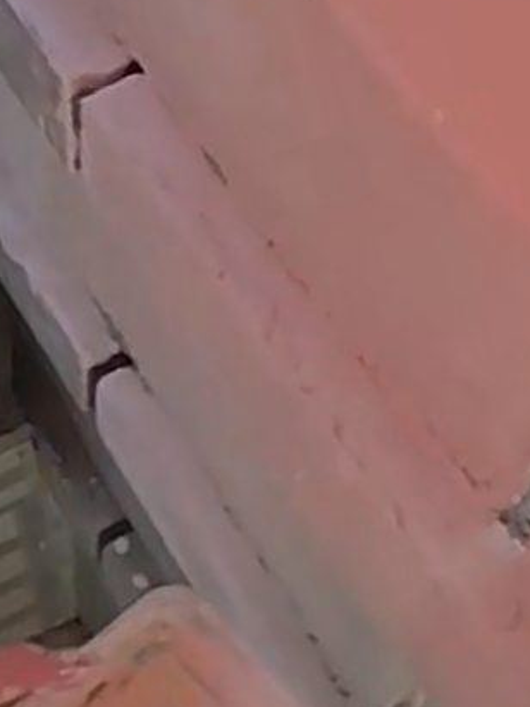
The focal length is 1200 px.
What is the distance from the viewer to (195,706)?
49.7 cm

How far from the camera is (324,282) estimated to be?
59.0 centimetres

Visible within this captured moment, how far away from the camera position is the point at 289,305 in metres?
0.582

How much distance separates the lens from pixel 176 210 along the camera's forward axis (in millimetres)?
624

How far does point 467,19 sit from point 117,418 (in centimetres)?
58.8

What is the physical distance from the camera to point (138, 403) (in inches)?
34.50

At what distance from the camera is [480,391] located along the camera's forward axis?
49.6cm

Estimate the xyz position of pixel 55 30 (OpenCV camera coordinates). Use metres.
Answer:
(-0.116, -0.179, 0.662)

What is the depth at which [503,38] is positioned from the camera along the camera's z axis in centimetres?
33.6

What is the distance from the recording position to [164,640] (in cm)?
49.9

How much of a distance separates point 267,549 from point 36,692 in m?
0.358

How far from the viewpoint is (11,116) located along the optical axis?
3.192 feet

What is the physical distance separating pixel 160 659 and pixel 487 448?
163 mm

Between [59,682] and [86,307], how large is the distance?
48.2 cm

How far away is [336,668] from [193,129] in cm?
35.3

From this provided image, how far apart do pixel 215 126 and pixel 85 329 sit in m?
0.309

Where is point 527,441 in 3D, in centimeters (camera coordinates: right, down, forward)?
(10.1, 3.4, 47.6)

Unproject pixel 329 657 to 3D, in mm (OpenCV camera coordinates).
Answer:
(40, 193, 764)
